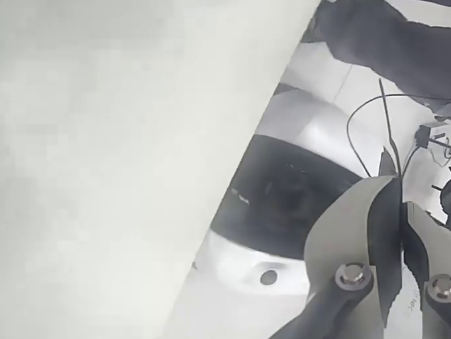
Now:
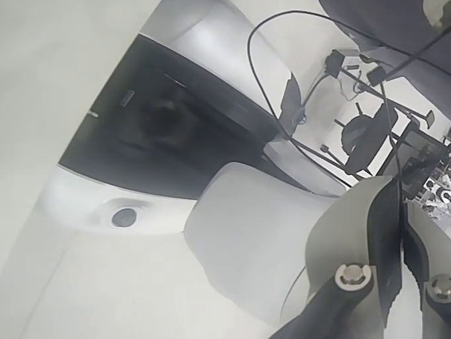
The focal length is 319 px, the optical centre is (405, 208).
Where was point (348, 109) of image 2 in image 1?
[443, 174]
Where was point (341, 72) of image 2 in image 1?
[430, 142]
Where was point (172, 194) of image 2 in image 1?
[302, 257]
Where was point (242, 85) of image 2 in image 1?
[346, 162]
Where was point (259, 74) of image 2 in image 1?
[358, 151]
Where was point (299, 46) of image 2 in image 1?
[391, 129]
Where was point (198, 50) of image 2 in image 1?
[311, 141]
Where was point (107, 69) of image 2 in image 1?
[250, 135]
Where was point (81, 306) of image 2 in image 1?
out of view
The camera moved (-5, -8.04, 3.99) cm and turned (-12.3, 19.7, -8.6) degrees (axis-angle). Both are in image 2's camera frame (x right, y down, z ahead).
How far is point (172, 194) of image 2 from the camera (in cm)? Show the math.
Same point in image 1: (302, 257)
Lens distortion: too large to triangulate
Depth by eye ≈ 76.5 cm
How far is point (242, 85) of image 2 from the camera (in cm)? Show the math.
Same point in image 1: (346, 162)
Lens distortion: too large to triangulate
Depth by eye ≈ 76.5 cm
